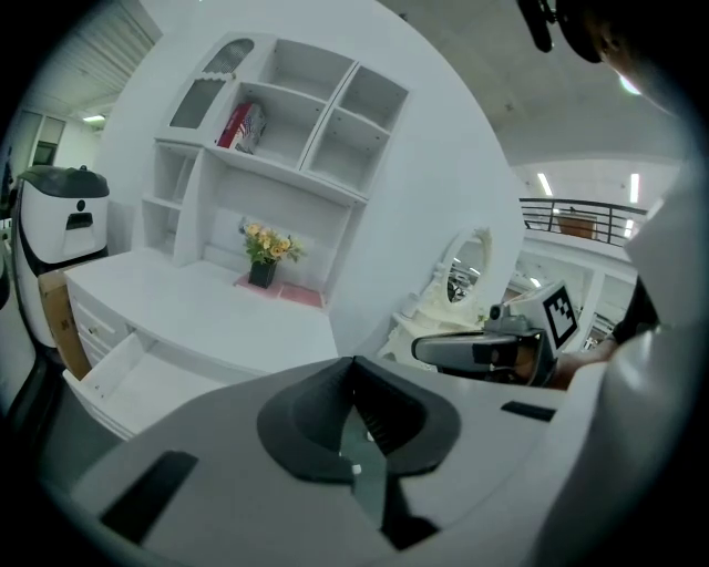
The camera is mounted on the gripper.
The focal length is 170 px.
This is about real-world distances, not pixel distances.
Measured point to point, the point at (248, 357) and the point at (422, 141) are 136.9 cm apart.
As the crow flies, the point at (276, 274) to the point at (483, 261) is 164.4 cm.
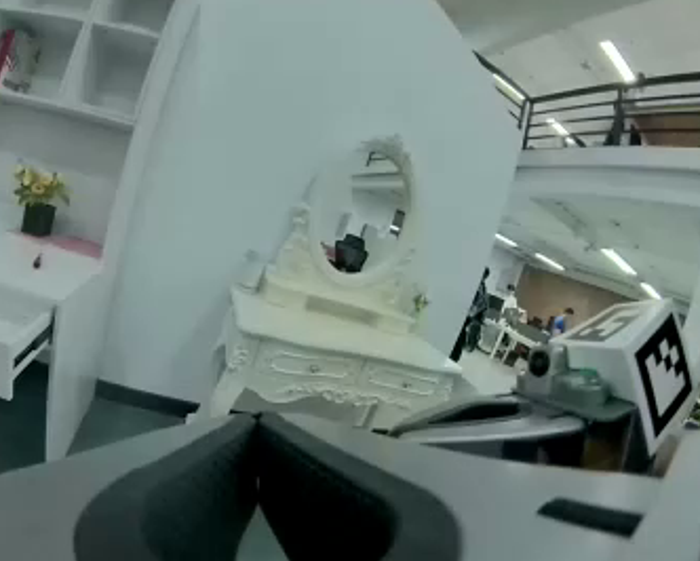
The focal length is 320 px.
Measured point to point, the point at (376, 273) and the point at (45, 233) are 149.6 cm apart.
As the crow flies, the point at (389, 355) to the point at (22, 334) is 119.8 cm.
